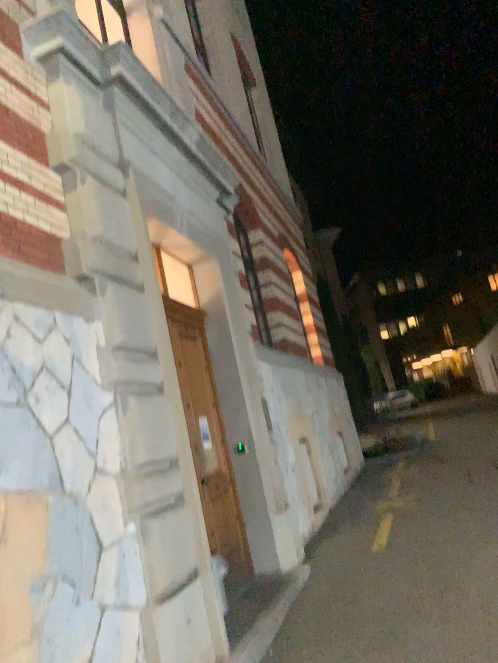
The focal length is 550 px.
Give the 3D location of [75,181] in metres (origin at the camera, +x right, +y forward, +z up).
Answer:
(-1.19, 3.81, 0.99)

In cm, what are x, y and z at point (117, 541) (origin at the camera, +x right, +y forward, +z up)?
(-74, 313, -123)

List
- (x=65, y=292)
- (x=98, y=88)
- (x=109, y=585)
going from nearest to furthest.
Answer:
(x=109, y=585)
(x=65, y=292)
(x=98, y=88)

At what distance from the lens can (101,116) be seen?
4.22 m

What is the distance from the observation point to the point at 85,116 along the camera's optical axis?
13.4ft

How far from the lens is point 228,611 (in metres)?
4.18

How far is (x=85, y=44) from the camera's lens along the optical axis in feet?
13.4

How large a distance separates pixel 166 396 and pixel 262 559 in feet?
6.51

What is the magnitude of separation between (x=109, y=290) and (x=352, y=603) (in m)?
3.06

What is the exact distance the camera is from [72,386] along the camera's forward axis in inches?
123

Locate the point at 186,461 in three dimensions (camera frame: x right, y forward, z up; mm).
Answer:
(-440, 3996, -988)

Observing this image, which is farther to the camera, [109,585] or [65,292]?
[65,292]

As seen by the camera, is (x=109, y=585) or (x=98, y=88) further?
(x=98, y=88)

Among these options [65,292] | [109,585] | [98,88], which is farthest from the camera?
[98,88]

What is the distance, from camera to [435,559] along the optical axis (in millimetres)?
4855

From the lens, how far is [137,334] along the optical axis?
390 cm

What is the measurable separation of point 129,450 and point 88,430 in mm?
395

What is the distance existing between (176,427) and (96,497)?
3.30 feet

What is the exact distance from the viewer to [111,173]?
4.15 meters

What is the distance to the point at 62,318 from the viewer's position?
319 centimetres

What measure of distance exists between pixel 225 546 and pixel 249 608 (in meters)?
0.50

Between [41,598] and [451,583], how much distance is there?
128 inches
